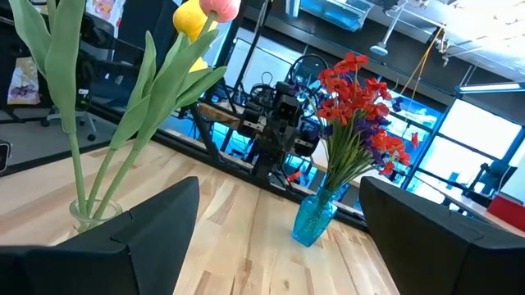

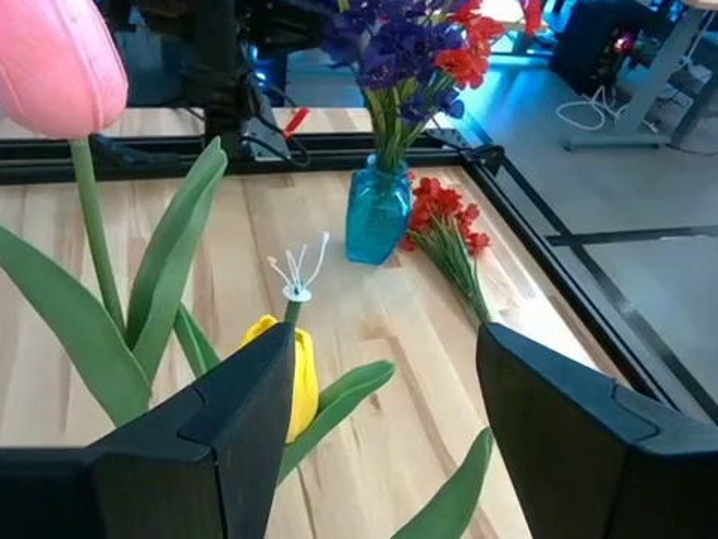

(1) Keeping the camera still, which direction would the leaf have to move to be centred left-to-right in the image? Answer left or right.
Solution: right
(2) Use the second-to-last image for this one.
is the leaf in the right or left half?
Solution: left
